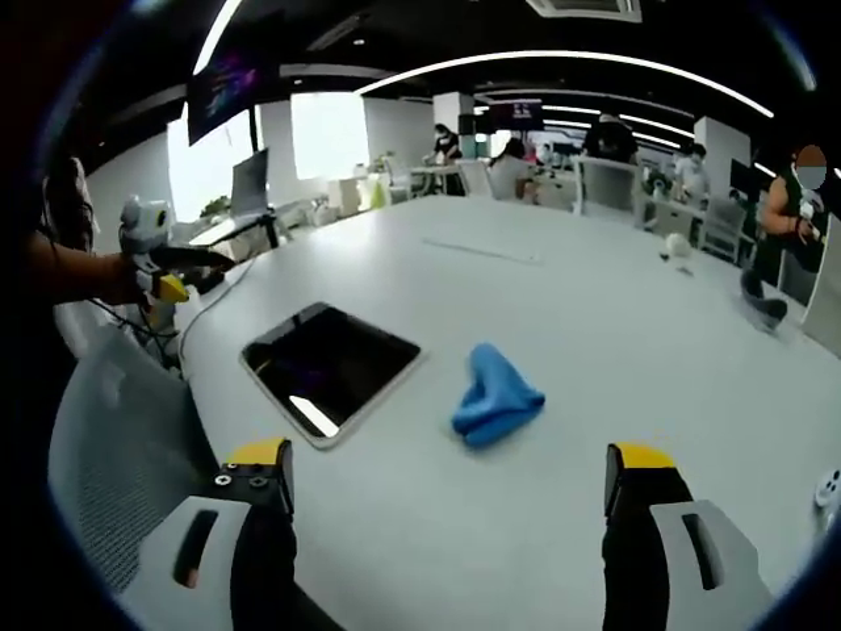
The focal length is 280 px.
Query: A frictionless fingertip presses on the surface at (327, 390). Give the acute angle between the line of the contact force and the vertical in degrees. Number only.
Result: 1
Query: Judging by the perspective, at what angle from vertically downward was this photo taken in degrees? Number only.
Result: 57
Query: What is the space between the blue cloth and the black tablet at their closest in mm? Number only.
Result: 59
